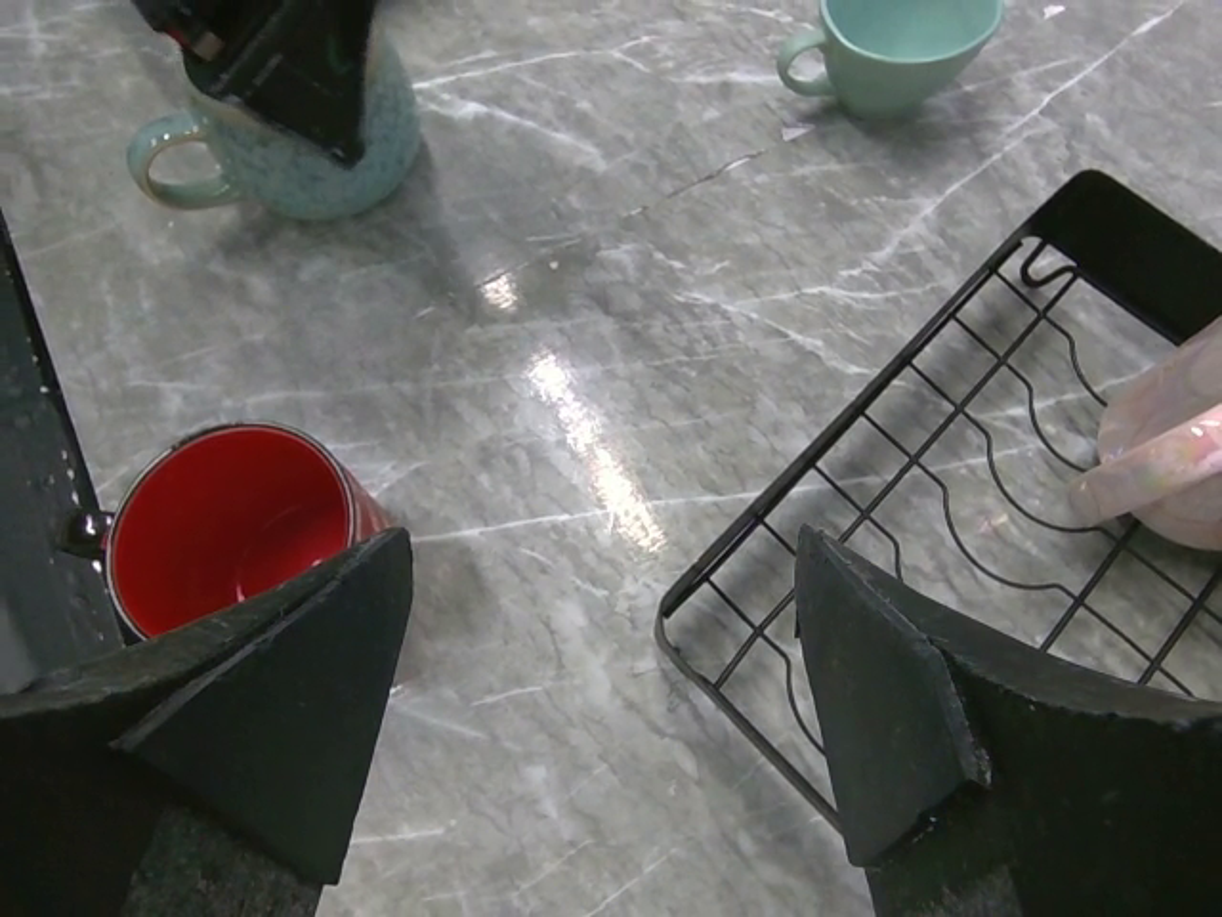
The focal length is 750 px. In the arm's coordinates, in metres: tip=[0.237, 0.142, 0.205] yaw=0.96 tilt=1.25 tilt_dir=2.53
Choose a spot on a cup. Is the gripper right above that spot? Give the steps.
Cup: at (249, 505)
Spot straight below the gripper: (620, 658)
Offset right in the picture ≈ -0.158 m
Offset up in the picture ≈ 0.058 m
Picture right, in the arm's axes = (cos(yaw), sin(yaw)) = (cos(0.96), sin(0.96)) = (0.574, 0.819)
Picture up, in the arm's axes = (-sin(yaw), cos(yaw)) = (-0.819, 0.574)
Move = offset right × picture right + offset up × picture up = -0.158 × (0.574, 0.819) + 0.058 × (-0.819, 0.574) = (-0.138, -0.096) m
New position = tip + move = (0.237, 0.142) + (-0.138, -0.096) = (0.099, 0.046) m
Distance to move = √((-0.138)² + (-0.096)²) = 0.168 m
Lined up (within 0.02 m)? 0.168 ≥ 0.02, so no
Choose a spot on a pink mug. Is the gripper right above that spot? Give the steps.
Pink mug: at (1165, 488)
Spot straight below the gripper: (620, 658)
Offset right in the picture ≈ 0.189 m
Offset up in the picture ≈ 0.046 m
Picture right, in the arm's axes = (cos(yaw), sin(yaw)) = (cos(0.96), sin(0.96)) = (0.574, 0.819)
Picture up, in the arm's axes = (-sin(yaw), cos(yaw)) = (-0.819, 0.574)
Move = offset right × picture right + offset up × picture up = 0.189 × (0.574, 0.819) + 0.046 × (-0.819, 0.574) = (0.071, 0.181) m
New position = tip + move = (0.237, 0.142) + (0.071, 0.181) = (0.308, 0.323) m
Distance to move = √(0.071² + 0.181²) = 0.194 m
Lined up (within 0.02 m)? 0.194 ≥ 0.02, so no
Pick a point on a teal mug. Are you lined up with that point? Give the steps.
Teal mug: at (277, 170)
Spot straight below the gripper: (620, 658)
Offset right in the picture ≈ -0.166 m
Offset up in the picture ≈ 0.222 m
Picture right, in the arm's axes = (cos(yaw), sin(yaw)) = (cos(0.96), sin(0.96)) = (0.574, 0.819)
Picture up, in the arm's axes = (-sin(yaw), cos(yaw)) = (-0.819, 0.574)
Move = offset right × picture right + offset up × picture up = -0.166 × (0.574, 0.819) + 0.222 × (-0.819, 0.574) = (-0.277, -0.009) m
New position = tip + move = (0.237, 0.142) + (-0.277, -0.009) = (-0.040, 0.133) m
Distance to move = √((-0.277)² + (-0.009)²) = 0.277 m
Lined up (within 0.02 m)? 0.277 ≥ 0.02, so no
